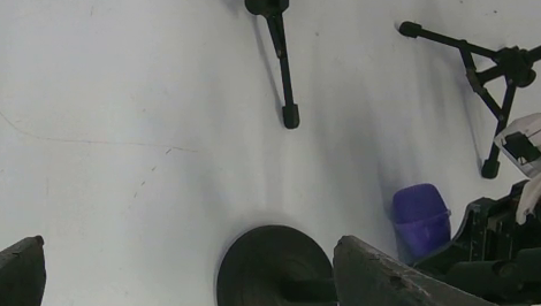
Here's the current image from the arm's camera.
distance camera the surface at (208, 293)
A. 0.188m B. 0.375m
B

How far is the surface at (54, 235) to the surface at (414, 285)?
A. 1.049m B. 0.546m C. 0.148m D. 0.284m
D

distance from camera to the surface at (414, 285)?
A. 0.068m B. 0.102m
B

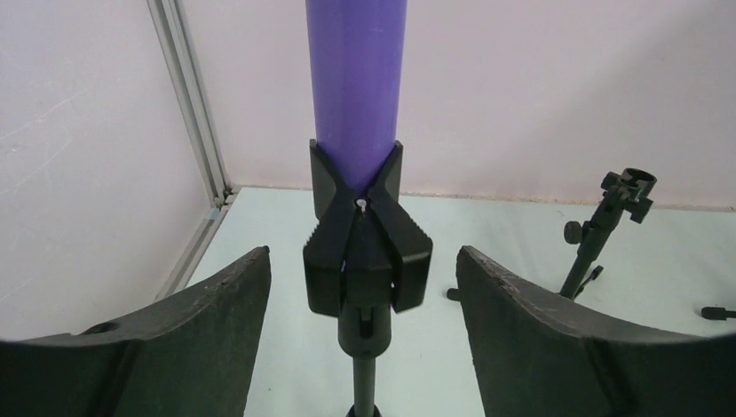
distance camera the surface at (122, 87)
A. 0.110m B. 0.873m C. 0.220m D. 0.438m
D

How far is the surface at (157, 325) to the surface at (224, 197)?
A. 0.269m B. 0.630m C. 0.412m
B

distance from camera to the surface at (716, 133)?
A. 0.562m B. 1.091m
A

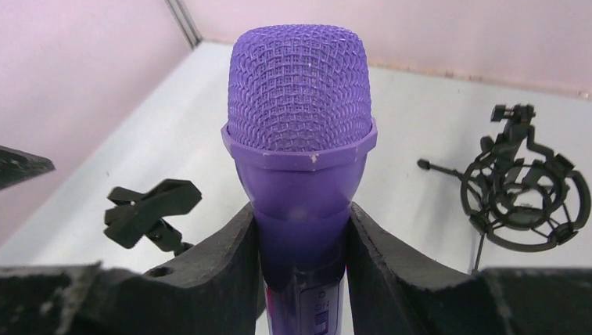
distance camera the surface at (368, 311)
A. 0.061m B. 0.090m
B

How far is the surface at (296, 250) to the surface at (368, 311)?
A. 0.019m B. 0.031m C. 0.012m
B

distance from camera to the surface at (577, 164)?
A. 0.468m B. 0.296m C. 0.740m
A

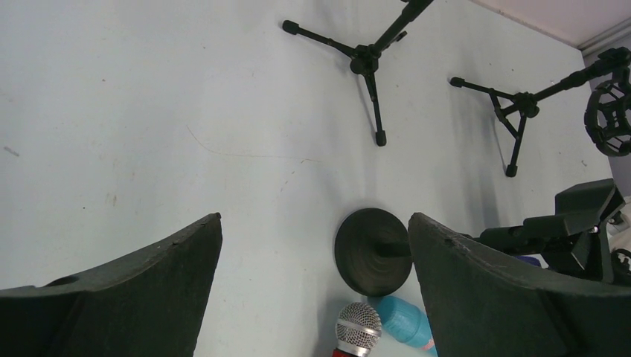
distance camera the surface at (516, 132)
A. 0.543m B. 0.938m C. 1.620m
A

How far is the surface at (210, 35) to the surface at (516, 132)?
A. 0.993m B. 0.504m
B

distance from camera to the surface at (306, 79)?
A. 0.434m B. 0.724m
A

